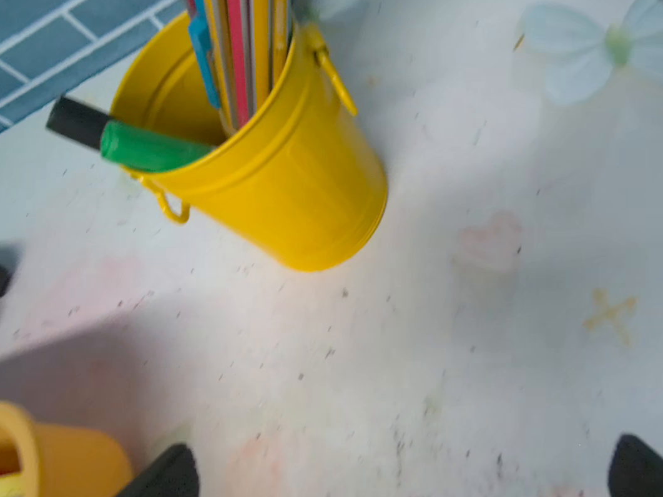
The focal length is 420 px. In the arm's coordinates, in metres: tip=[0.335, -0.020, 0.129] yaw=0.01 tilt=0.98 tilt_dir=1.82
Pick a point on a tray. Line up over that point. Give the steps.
Tray: pixel (72, 470)
Where the gripper would land: (480, 453)
Gap right in the image ≈ -0.191 m
Gap up in the image ≈ -0.008 m
Image right, in the arm's axes = (cos(yaw), sin(yaw)) = (cos(0.01), sin(0.01)) = (1.000, 0.010)
Image up, in the arm's axes = (-sin(yaw), cos(yaw)) = (-0.010, 1.000)
Move = gap right × image right + gap up × image up = -0.191 × (1.000, 0.010) + (-0.008) × (-0.010, 1.000) = (-0.191, -0.010) m
New position = tip + move = (0.335, -0.020) + (-0.191, -0.010) = (0.144, -0.030) m
Distance to move = √((-0.191)² + (-0.010)²) = 0.191 m
Lined up before the move (within 0.02 m)? 0.191 ≥ 0.02, so no
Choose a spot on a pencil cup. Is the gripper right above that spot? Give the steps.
Pencil cup: pixel (286, 192)
Where the gripper would land: (480, 453)
Gap right in the image ≈ -0.068 m
Gap up in the image ≈ 0.101 m
Image right, in the arm's axes = (cos(yaw), sin(yaw)) = (cos(0.01), sin(0.01)) = (1.000, 0.010)
Image up, in the arm's axes = (-sin(yaw), cos(yaw)) = (-0.010, 1.000)
Move = gap right × image right + gap up × image up = -0.068 × (1.000, 0.010) + 0.101 × (-0.010, 1.000) = (-0.069, 0.100) m
New position = tip + move = (0.335, -0.020) + (-0.069, 0.100) = (0.266, 0.080) m
Distance to move = √((-0.069)² + 0.100²) = 0.121 m
Lined up (within 0.02 m)? 0.121 ≥ 0.02, so no
